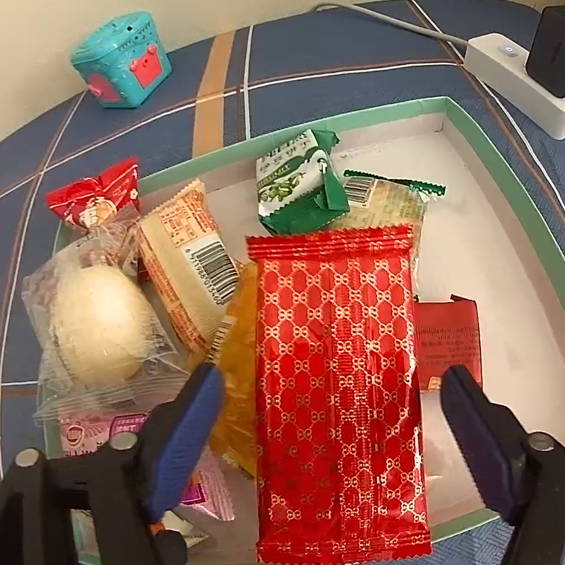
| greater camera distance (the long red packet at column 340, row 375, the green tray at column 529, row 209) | the green tray |
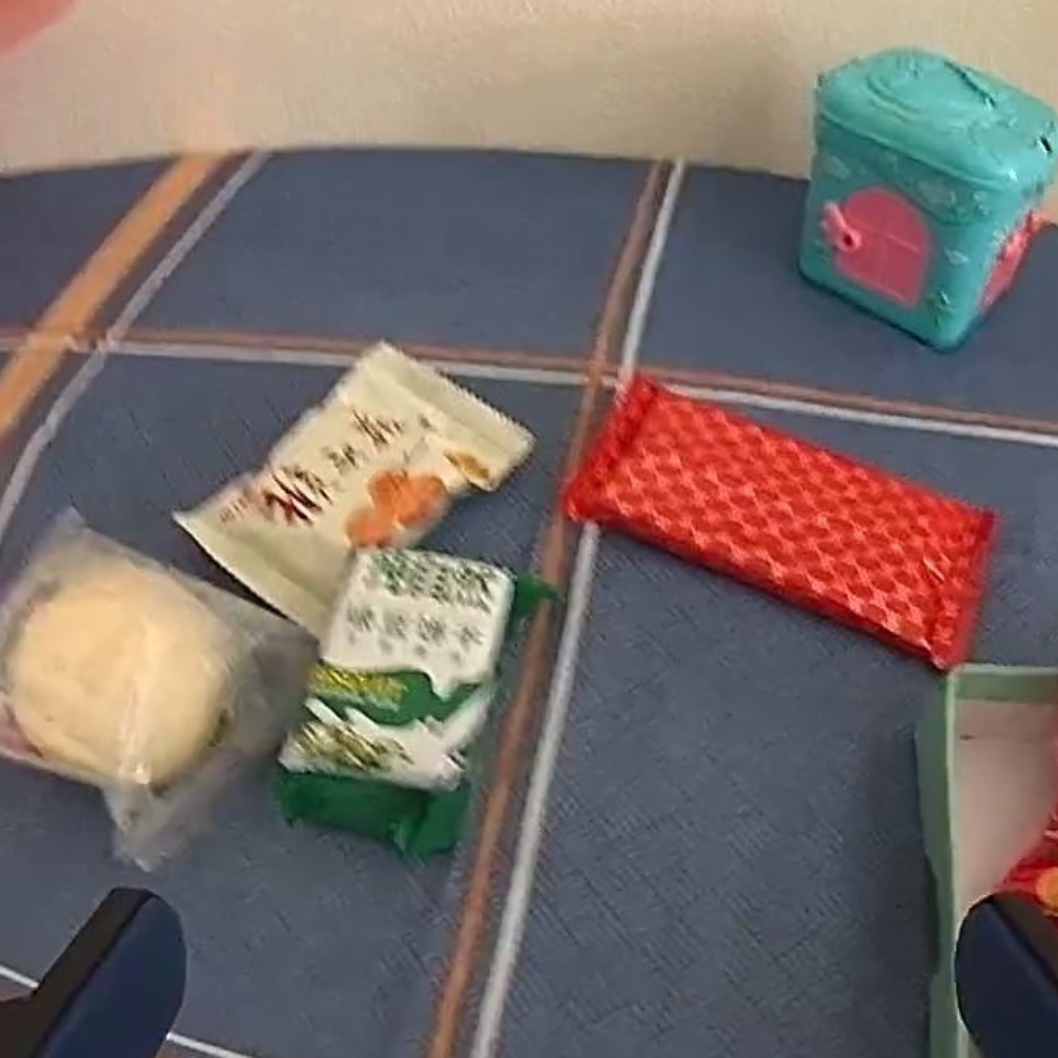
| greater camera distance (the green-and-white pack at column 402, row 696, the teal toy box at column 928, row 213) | the teal toy box |
